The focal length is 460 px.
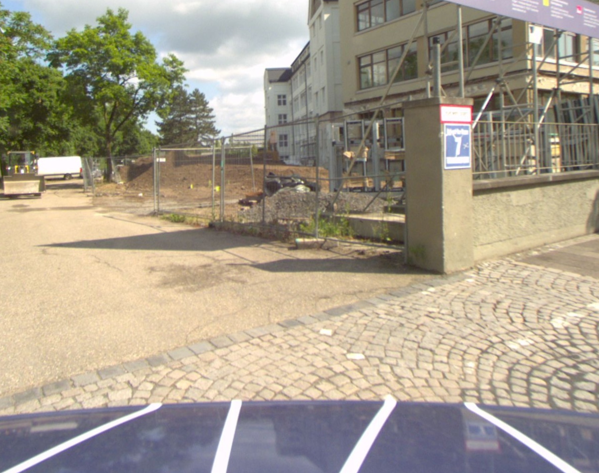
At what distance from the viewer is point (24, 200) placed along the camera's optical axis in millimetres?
20392

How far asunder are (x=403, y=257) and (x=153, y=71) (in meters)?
24.9

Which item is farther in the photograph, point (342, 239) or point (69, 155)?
point (69, 155)

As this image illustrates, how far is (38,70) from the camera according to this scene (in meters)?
34.6

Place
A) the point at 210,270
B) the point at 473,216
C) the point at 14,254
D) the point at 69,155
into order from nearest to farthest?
1. the point at 473,216
2. the point at 210,270
3. the point at 14,254
4. the point at 69,155

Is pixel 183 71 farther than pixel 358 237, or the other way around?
pixel 183 71

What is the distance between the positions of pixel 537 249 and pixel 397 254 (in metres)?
1.86

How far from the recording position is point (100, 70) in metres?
26.2

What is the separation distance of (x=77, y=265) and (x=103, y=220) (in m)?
6.43

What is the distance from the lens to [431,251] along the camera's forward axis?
5297mm

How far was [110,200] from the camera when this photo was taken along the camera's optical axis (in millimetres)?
19582

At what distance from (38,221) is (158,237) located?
6.00 m

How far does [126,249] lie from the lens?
8075mm

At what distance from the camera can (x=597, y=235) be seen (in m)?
7.77

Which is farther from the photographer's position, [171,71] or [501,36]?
[171,71]

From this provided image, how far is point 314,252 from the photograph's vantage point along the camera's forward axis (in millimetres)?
6887

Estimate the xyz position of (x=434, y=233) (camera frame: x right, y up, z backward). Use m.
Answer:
(1.40, 0.07, -5.26)

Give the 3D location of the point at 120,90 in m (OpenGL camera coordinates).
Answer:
(-10.91, 8.80, -25.39)

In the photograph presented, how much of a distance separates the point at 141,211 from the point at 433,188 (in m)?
12.6

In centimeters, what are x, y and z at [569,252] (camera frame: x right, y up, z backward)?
(363, -15, -698)

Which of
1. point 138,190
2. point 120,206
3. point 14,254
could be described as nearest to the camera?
point 14,254

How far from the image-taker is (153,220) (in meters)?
12.5

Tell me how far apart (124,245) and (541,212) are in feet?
22.5
